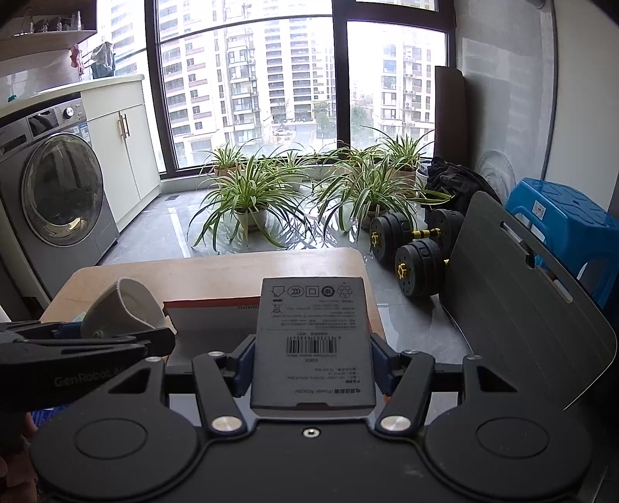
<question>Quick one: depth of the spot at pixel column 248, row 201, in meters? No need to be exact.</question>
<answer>1.17 m</answer>
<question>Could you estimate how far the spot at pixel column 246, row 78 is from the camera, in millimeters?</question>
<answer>1466 mm</answer>
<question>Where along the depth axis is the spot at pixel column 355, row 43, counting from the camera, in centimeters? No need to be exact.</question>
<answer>132 cm</answer>
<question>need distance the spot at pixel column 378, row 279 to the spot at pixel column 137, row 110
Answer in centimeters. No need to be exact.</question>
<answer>173 cm</answer>
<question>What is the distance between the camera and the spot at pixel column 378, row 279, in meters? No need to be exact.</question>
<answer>0.99 m</answer>
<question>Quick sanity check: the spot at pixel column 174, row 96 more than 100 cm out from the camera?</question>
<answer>Yes</answer>
